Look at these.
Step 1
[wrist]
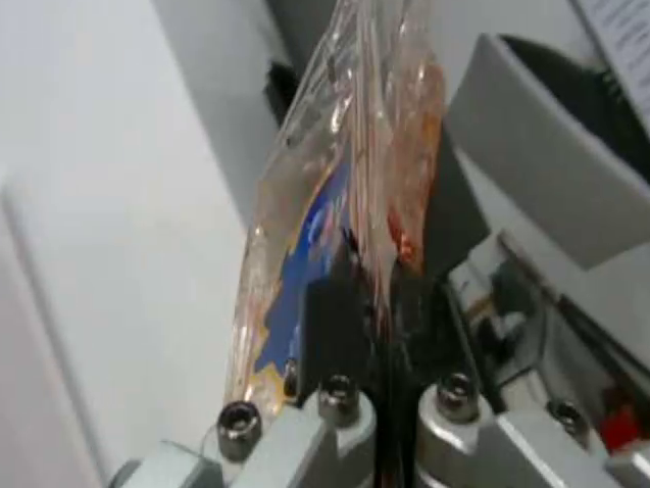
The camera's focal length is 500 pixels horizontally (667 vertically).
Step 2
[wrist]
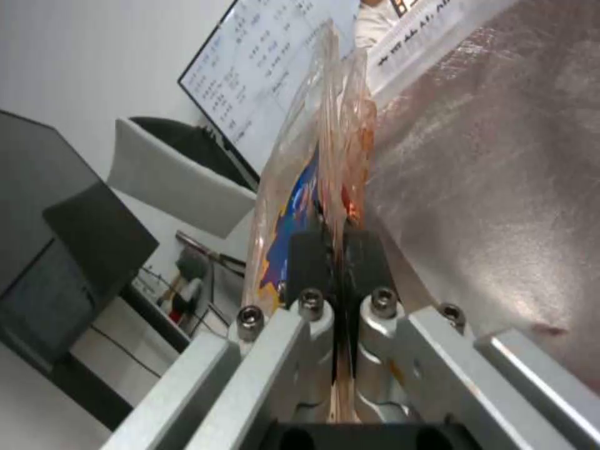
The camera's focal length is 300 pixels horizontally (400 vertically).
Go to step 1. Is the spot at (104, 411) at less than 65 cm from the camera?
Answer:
nope
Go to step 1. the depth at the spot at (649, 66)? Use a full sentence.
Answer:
Seen from the camera, the spot at (649, 66) lies at a depth of 216 cm.
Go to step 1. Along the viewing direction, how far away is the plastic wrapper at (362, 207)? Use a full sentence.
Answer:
From where the picture was taken, the plastic wrapper at (362, 207) is about 14 cm away.
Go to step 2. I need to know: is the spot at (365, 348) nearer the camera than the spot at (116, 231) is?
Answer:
yep
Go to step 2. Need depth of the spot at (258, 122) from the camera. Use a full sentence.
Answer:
The camera sees the spot at (258, 122) at a depth of 247 cm.
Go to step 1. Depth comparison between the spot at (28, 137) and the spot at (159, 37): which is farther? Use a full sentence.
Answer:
Comparing the spot at (28, 137) with the spot at (159, 37), the object at greater depth is the spot at (28, 137).
